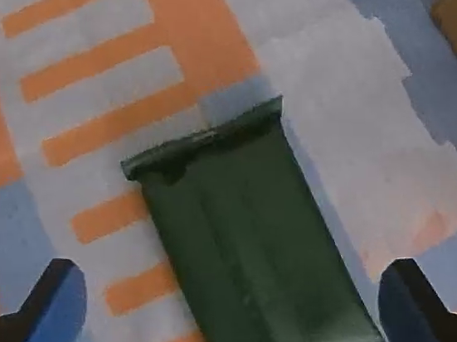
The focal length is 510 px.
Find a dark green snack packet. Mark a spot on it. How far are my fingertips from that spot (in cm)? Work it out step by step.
Where the fingertips would meet: at (236, 267), depth: about 12.9 cm
Dark green snack packet: at (258, 267), depth: about 14.3 cm
Ahead = object depth - fingertip depth = 14.3 - 12.9 = 1.4 cm
Right of the fingertips: about 0.6 cm
Down from the fingertips: about 0.4 cm
Distance = sqrt(ahead^2 + right^2 + down^2) = sqrt(1.4^2 + 0.6^2 + 0.4^2) = 1.6 cm
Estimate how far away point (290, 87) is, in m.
0.169
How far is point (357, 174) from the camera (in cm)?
16.3
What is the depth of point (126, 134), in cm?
15.8
